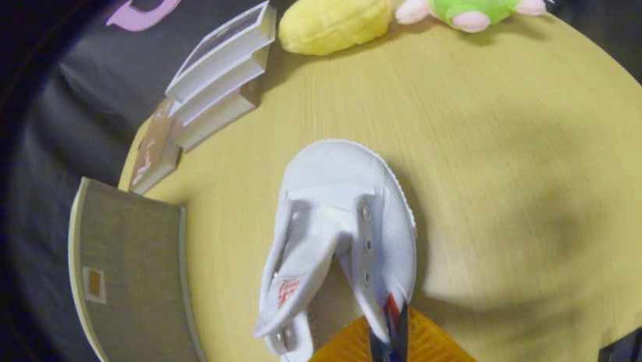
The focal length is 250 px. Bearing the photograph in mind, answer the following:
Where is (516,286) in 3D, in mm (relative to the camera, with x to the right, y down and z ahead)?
(138, 85, 129)

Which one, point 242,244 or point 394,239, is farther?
point 242,244

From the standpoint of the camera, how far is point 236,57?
298mm

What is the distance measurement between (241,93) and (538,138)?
1.167ft

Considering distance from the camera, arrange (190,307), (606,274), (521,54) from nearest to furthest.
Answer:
(606,274)
(521,54)
(190,307)

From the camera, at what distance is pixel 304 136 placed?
280 millimetres

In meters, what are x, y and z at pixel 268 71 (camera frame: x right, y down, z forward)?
(-0.100, -0.210, 0.388)

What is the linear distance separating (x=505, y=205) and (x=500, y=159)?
46 mm

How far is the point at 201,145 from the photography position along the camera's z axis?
15.37 inches

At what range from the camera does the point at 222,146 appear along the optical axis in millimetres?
355

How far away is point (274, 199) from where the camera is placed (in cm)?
26.5

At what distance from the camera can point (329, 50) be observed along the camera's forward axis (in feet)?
1.013

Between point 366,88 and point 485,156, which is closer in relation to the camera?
point 485,156

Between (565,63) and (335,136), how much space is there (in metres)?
0.295

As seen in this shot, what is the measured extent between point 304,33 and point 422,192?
0.875 ft

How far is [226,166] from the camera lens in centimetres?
33.1

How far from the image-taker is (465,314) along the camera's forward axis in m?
0.139
